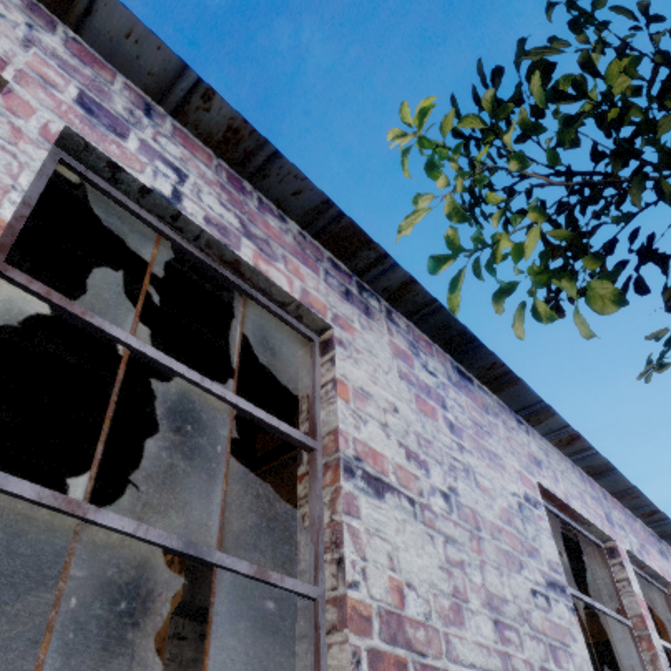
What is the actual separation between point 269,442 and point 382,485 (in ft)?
7.19

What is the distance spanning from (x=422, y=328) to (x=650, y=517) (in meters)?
4.72

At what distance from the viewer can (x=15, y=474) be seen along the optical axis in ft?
16.4

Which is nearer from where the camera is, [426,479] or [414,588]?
[414,588]

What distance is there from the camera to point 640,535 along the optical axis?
6522 millimetres

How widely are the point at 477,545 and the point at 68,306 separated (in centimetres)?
269

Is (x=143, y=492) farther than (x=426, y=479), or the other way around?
(x=143, y=492)

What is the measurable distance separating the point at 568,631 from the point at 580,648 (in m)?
0.15

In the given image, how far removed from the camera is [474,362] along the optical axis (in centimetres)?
466

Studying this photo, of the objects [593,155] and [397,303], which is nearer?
[593,155]

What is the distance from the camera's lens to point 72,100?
2.46m

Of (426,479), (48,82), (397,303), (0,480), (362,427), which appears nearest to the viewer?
(0,480)

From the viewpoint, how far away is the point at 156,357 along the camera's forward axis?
2189 mm

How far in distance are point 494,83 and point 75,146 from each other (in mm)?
2256

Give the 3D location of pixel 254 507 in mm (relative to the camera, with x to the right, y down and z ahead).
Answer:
(-749, 1599, 4696)

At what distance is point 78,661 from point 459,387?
1205 centimetres

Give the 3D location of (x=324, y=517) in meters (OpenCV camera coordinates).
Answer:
(-0.05, 0.88, 2.47)

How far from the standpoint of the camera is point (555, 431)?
5421mm

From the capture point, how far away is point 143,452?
5.05 meters

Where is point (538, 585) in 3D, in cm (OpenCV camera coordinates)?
(140, 174, 364)

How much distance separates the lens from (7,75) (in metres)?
2.22

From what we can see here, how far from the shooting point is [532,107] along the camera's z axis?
122 inches

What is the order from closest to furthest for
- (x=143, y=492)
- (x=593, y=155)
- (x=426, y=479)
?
(x=426, y=479)
(x=593, y=155)
(x=143, y=492)
